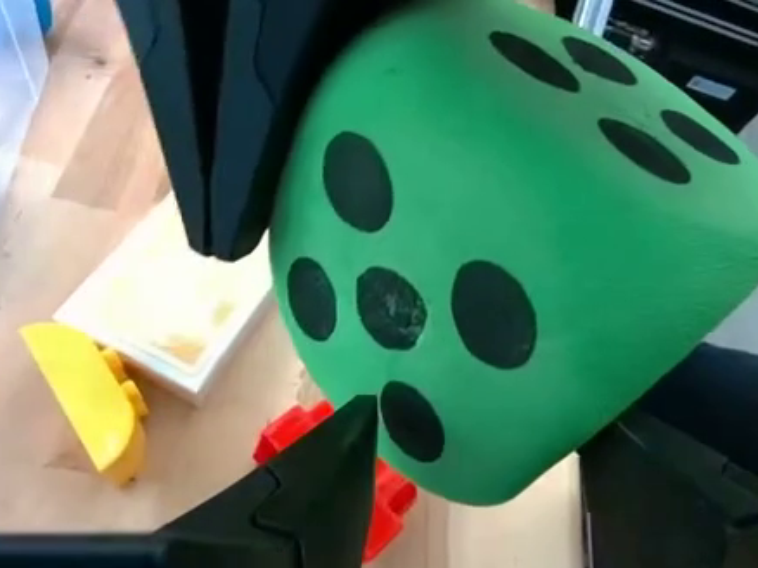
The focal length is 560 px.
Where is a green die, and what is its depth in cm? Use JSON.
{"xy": [539, 260], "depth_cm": 7.1}
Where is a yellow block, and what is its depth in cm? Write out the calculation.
Pixel: (97, 390)
Edge pixels: (56, 321), (140, 471)
Size in the image = √((140 - 56)² + (471 - 321)²) = 172 px
True size ≈ 6.7 cm
Depth = focal length × true size / size in the image = 560 × 6.7 / 172 = 21.8 cm
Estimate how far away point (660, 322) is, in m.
0.069
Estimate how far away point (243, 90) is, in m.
0.084
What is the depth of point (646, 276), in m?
0.067
